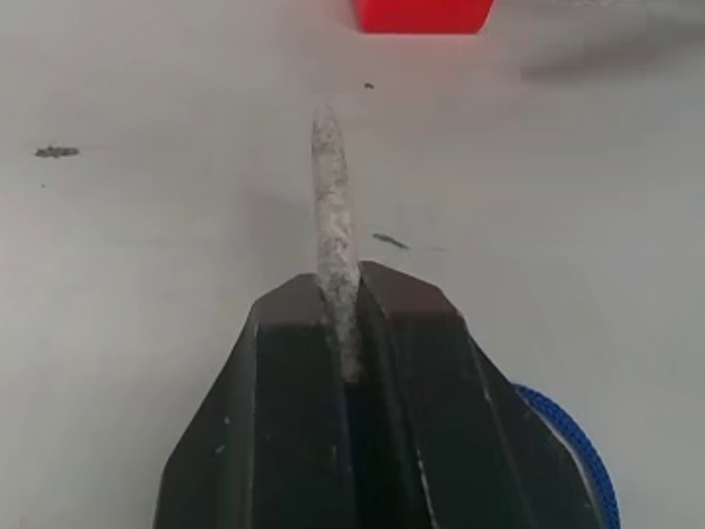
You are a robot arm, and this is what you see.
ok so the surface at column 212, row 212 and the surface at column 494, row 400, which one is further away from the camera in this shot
the surface at column 212, row 212

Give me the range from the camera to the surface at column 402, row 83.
~170 mm

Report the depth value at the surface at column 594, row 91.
~179 mm

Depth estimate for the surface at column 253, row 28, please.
~169 mm

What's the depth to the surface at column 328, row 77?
~166 mm

